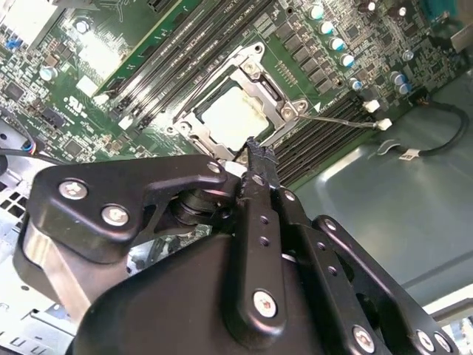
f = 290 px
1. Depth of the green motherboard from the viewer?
0.194 metres
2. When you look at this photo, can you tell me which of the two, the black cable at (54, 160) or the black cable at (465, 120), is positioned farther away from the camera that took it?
the black cable at (54, 160)
